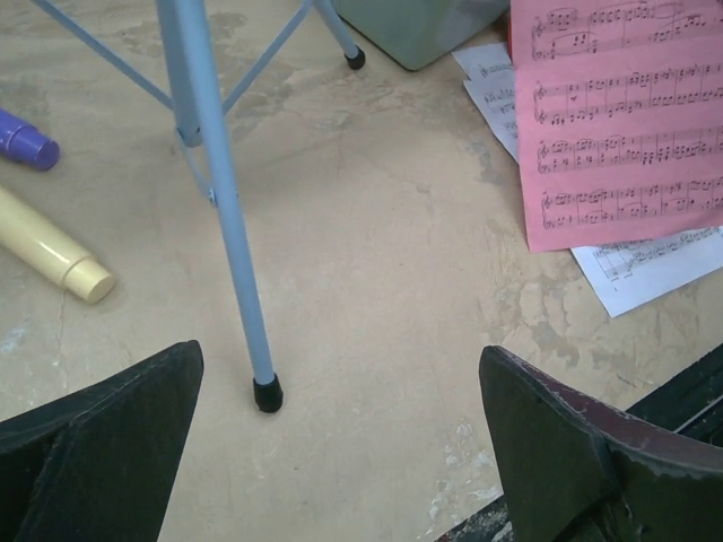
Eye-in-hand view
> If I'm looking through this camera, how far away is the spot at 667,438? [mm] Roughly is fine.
79 millimeters
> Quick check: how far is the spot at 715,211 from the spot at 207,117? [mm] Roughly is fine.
466 millimeters
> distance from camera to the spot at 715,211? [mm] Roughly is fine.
458 millimeters
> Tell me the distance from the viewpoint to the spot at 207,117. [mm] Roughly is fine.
247 millimeters
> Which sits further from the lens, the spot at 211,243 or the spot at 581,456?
The spot at 211,243
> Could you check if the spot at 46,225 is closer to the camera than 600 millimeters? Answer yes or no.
Yes
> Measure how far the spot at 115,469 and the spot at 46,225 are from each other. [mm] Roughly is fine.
309 millimeters
